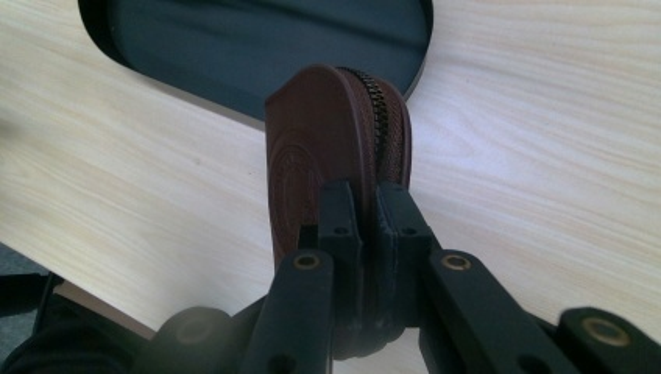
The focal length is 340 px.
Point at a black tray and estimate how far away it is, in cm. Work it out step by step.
Location: (223, 49)
Endpoints: (114, 59), (423, 59)
Apparent span = 423 - 114 = 309 px
Actual span: about 25.8 cm
Distance = focal length * actual span / apparent span = 340 * 25.8 / 309 = 28.4 cm
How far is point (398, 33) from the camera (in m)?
0.255
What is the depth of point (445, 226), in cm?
25.1
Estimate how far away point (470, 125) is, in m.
0.249
